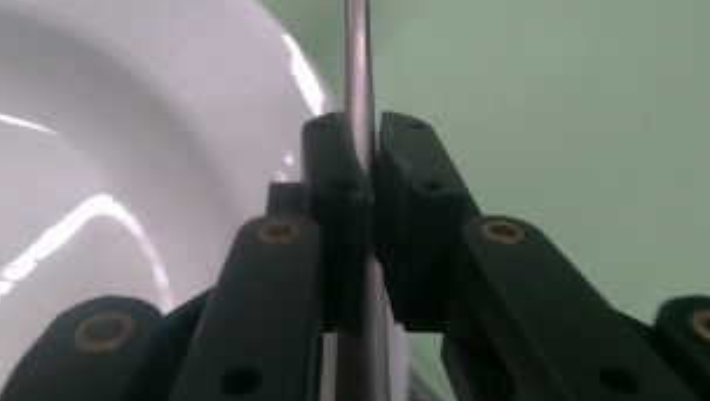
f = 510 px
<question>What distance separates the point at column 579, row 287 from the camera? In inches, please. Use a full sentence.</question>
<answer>The point at column 579, row 287 sits 2.7 in from the camera.</answer>
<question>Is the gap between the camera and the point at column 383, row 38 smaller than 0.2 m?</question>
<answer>Yes</answer>
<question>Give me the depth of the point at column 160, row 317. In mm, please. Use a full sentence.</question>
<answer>The distance from the camera to the point at column 160, row 317 is 64 mm.</answer>
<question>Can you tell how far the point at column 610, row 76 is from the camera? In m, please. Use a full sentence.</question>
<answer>Looking through the camera, the point at column 610, row 76 is about 0.183 m away.</answer>
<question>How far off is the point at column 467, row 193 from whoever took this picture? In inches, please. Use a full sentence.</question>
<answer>The point at column 467, row 193 is at a depth of 3.4 in.</answer>
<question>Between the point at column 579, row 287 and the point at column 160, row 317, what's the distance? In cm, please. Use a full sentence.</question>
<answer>Between the point at column 579, row 287 and the point at column 160, row 317, the distance is 5.5 cm.</answer>
